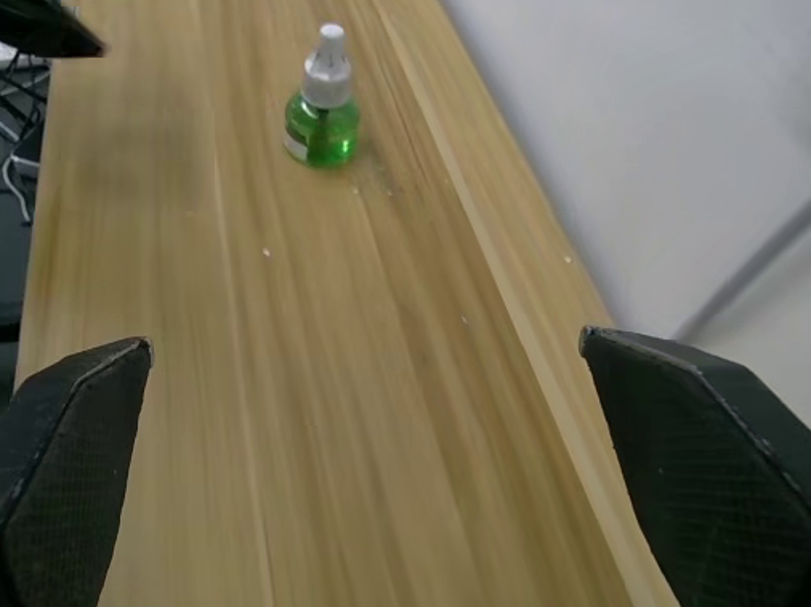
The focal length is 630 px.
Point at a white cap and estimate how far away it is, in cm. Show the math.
Position in the image: (326, 88)
Edges: (326, 24), (326, 108)
Size in the image = 108 - 24 = 84 px
Physical size ≈ 4.6 cm
Distance from the camera = focal length · physical size / size in the image = 630 · 4.6 / 84 = 34.5 cm
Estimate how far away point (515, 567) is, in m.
0.269
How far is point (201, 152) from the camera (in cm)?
39.4
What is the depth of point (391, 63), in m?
0.473
